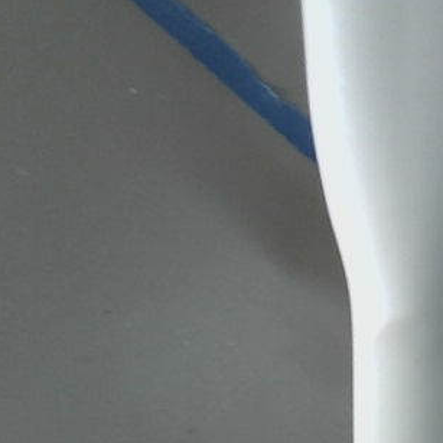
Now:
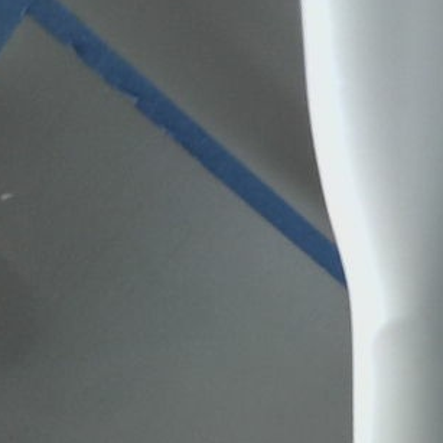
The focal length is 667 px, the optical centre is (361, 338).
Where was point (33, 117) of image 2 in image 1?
out of view
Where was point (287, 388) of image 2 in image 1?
out of view
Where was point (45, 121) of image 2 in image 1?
out of view
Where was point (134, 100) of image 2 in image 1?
out of view
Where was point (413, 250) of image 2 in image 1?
moved
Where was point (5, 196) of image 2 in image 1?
out of view
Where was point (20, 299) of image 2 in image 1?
out of view
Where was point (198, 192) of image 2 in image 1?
out of view
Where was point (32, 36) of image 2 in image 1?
out of view
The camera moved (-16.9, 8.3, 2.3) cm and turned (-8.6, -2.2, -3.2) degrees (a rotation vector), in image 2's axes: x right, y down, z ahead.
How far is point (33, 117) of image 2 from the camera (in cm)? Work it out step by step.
In image 1: out of view, so can't triangulate
Depth ≈ 22.0 cm
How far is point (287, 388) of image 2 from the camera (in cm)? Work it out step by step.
In image 1: out of view, so can't triangulate
Depth ≈ 26.9 cm
